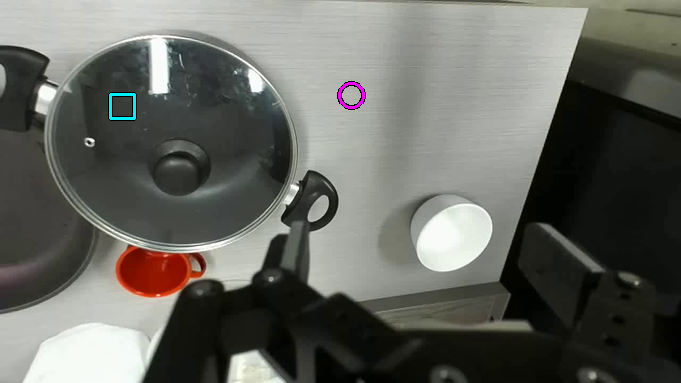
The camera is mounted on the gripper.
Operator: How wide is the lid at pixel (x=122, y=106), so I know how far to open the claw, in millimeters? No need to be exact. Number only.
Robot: 254
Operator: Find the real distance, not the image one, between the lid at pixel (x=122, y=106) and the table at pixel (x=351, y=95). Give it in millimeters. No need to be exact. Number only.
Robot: 289
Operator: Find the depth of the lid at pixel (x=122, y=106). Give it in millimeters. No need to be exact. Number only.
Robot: 373
